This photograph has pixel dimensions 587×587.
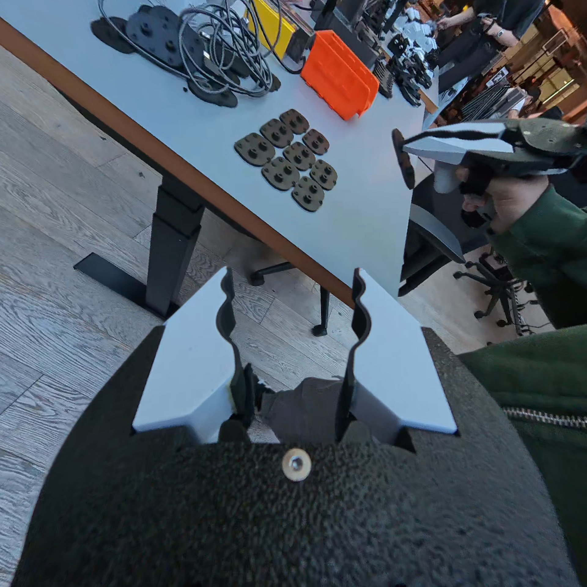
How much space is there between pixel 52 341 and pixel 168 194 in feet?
2.115

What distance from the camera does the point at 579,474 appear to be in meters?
0.162

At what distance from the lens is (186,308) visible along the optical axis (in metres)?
0.099

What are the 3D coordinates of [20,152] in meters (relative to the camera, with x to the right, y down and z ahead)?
(-0.972, -0.503, 0.877)

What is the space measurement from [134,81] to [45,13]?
0.099 metres

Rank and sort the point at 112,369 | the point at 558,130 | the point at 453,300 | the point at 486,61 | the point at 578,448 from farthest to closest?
the point at 453,300, the point at 486,61, the point at 112,369, the point at 558,130, the point at 578,448

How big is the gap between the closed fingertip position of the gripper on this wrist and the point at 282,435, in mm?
537

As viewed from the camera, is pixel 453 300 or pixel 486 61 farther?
pixel 453 300

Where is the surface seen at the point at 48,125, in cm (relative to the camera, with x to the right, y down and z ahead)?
(-96.0, -65.8, 96.6)

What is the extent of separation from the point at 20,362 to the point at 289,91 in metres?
0.955

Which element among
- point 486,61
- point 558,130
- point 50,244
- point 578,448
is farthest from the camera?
point 486,61

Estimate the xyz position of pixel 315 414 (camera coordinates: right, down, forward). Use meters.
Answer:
(0.042, 0.237, 0.485)

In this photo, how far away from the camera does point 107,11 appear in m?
0.319

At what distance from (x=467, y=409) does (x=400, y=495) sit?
3.2 cm

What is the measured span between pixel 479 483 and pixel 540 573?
12 mm

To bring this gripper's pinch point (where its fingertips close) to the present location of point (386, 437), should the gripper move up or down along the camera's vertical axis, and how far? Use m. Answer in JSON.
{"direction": "down", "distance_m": 0.054}

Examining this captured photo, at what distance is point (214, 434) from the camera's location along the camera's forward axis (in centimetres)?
6.9

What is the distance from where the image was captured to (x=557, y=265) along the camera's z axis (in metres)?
0.280

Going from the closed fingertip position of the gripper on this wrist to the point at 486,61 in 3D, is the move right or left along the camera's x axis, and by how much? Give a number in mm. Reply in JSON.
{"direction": "right", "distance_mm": 994}

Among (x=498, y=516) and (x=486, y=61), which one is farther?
(x=486, y=61)

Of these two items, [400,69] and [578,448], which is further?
[400,69]

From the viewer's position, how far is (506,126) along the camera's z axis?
268 millimetres

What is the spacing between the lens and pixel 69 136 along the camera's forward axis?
991mm

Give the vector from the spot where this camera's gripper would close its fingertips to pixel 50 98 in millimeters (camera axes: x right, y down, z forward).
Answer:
(-1002, -791, 865)

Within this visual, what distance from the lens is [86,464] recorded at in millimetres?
53

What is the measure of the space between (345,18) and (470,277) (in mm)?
2187

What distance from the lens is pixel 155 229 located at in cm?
51.1
